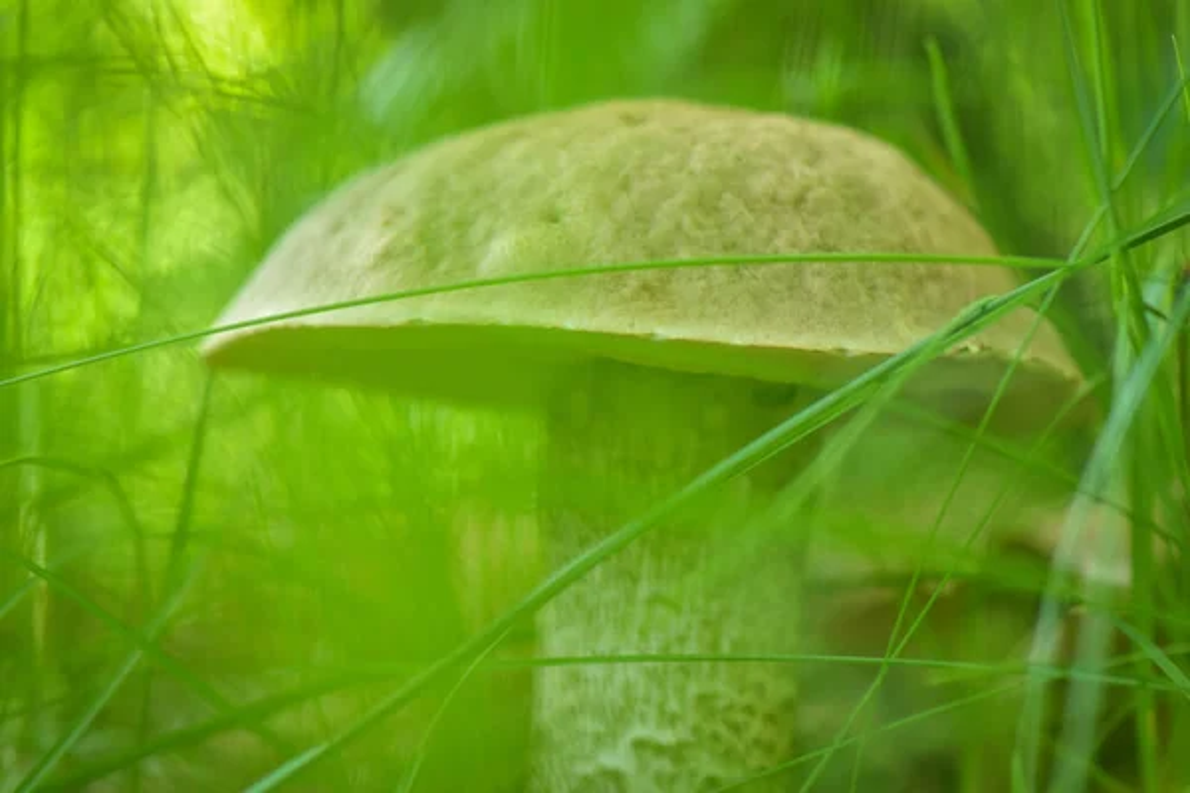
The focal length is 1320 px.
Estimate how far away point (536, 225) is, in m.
0.131
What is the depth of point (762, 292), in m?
0.127
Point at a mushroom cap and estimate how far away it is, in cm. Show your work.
Location: (633, 219)
Edges: (246, 284), (1008, 272)
Span in pixels = √((1008 - 246)² + (284 - 272)²) = 762 px
True span ≈ 7.8 cm
Distance = focal length · true span / span in pixels = 1320 · 7.8 / 762 = 13.5 cm
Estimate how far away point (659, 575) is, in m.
0.152
